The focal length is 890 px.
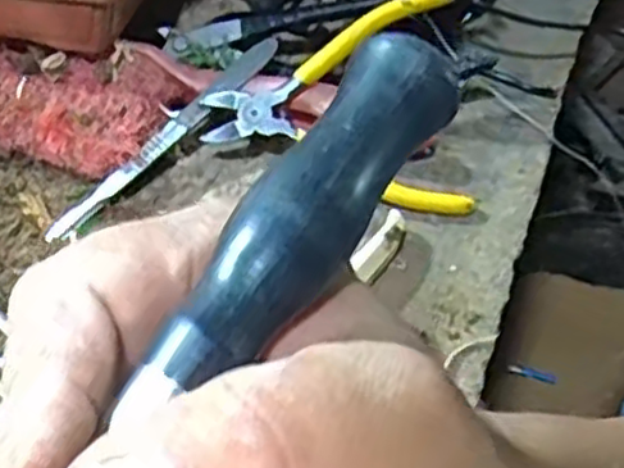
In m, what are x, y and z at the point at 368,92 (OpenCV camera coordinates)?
(0.010, -0.027, 0.171)

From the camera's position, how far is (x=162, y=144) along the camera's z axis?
1.350 feet

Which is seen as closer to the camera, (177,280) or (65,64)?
(177,280)

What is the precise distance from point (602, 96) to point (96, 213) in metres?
0.866

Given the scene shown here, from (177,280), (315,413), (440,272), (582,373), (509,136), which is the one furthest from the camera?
(582,373)

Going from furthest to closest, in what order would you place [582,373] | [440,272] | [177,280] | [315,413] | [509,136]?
[582,373], [509,136], [440,272], [177,280], [315,413]

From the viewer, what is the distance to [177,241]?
0.540ft

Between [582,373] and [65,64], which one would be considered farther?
[582,373]

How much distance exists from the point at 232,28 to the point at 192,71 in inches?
1.33

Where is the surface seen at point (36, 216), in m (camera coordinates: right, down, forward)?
(-0.127, -0.008, 0.403)

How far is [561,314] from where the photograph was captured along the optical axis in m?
0.931

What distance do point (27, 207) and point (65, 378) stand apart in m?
0.282

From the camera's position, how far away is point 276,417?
0.132 m

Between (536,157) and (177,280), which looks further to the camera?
(536,157)

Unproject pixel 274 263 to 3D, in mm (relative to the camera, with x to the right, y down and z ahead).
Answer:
(-7, 5, 154)

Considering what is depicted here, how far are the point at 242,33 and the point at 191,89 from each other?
44 mm

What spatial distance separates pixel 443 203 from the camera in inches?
16.05

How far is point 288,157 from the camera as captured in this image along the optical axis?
16.4 cm

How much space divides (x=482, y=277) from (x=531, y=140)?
0.083 metres

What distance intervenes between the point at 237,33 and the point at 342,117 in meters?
0.288

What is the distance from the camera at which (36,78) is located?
411mm

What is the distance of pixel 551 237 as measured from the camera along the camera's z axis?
0.894m

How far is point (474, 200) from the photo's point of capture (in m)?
0.413
